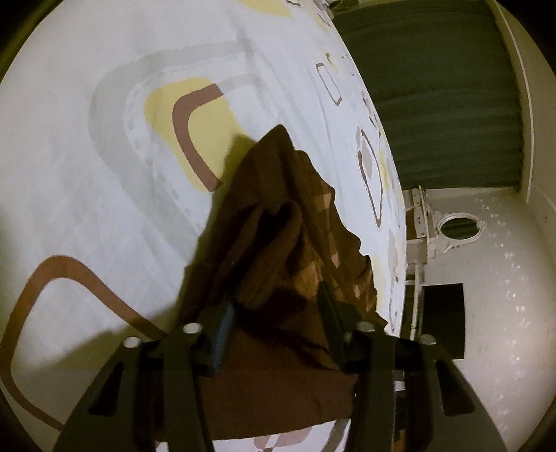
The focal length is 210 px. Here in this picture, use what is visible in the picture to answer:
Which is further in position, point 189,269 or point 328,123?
point 328,123

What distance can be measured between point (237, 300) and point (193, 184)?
7.6cm

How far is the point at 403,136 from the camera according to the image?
2.017 m

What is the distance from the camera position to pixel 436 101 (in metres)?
1.502

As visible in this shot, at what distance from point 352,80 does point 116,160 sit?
88.3cm

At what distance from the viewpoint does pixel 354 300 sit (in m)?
0.298

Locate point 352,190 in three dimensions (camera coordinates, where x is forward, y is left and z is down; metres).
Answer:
(0.377, -0.142, -0.075)

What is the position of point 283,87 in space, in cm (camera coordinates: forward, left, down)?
(22.6, -0.8, -18.2)

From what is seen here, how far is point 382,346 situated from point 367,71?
2513 mm

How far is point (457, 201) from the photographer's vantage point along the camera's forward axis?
2.089 metres

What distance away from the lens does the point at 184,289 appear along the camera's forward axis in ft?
0.375

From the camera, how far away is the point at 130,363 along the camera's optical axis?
0.051 metres

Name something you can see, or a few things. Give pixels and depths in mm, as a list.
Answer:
- brown garment (278, 243): 132 mm
- bed sheet (104, 208): 81 mm

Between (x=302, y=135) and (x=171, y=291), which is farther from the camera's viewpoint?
(x=302, y=135)

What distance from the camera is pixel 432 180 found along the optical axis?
2.228 metres

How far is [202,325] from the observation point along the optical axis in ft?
0.256

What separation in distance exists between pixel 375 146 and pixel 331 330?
2.601ft

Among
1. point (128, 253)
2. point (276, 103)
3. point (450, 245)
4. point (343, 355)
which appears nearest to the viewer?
point (343, 355)
